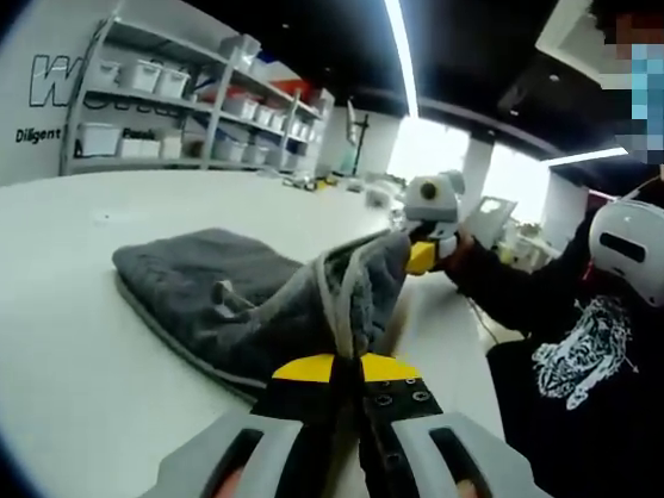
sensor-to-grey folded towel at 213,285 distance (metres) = 0.19
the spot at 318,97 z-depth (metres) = 4.49
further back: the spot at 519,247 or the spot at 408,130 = spot at 408,130
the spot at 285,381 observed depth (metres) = 0.09
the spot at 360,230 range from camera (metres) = 0.63
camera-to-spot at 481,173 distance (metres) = 5.01
